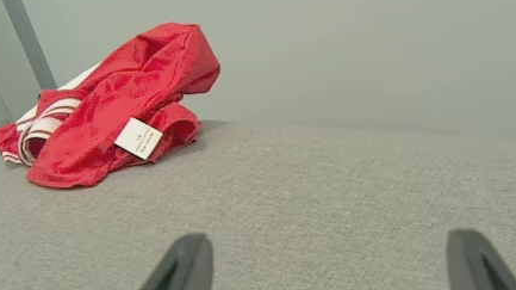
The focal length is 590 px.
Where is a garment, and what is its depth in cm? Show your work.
Position in the image: (161, 68)
Edges: (29, 169), (215, 58)
Size in pixels = √((215 - 29)² + (169 - 58)²) = 217 px
Physical size ≈ 19.1 cm
Depth = focal length × physical size / size in pixels = 590 × 19.1 / 217 = 51.9 cm
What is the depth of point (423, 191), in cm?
36.1
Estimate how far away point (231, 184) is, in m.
0.417
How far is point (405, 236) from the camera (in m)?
0.321
